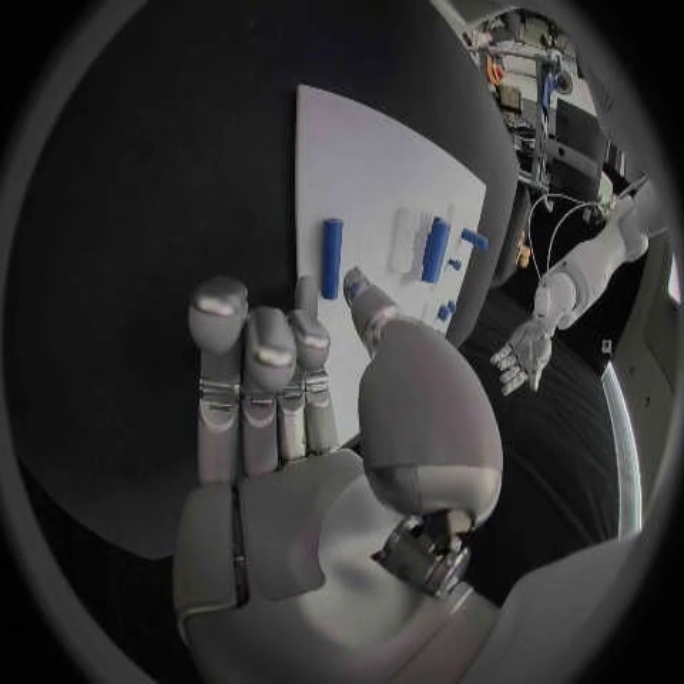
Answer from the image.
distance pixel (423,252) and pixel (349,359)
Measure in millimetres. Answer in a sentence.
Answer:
The straight-line distance between pixel (423,252) and pixel (349,359) is 133 millimetres.
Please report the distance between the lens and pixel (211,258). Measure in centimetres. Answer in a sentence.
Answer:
Looking through the camera, pixel (211,258) is about 10.2 centimetres away.
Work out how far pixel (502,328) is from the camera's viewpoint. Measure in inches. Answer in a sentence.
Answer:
The camera is separated from pixel (502,328) by 62.5 inches.
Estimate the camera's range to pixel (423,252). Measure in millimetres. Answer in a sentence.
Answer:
Along the camera's viewing axis, pixel (423,252) is 200 millimetres out.
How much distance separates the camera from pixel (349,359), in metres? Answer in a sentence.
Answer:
The estimated depth of pixel (349,359) from the camera is 0.217 metres.
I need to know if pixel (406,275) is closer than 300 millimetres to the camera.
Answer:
Yep.
